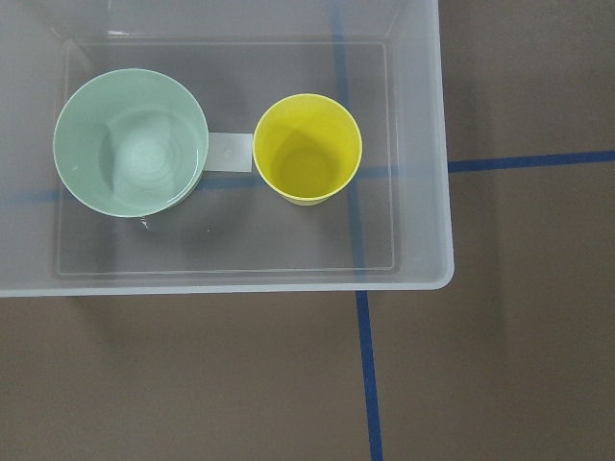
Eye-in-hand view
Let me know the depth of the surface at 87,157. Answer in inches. 14.8 inches.
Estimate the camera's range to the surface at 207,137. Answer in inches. 13.9 inches.
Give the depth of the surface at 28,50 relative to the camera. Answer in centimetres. 35.4 centimetres.
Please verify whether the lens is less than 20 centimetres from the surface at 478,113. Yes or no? No.
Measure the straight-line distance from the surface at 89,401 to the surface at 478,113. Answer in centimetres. 41.9 centimetres.
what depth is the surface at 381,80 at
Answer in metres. 0.406 metres.
